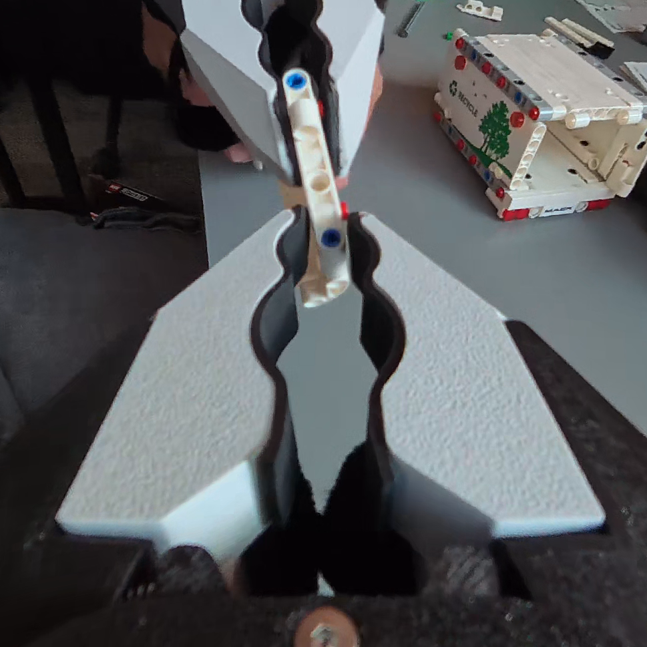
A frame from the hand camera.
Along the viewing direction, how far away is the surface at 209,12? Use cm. It's about 16.1 centimetres away.
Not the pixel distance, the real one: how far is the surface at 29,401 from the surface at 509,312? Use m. It's about 0.299 metres.
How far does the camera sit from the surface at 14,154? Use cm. Roughly 122.5 centimetres from the viewpoint.
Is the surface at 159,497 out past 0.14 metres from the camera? Nope.
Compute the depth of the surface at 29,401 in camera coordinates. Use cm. Estimated at 35.5 centimetres.
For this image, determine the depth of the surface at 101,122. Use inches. Maybe 52.2 inches.
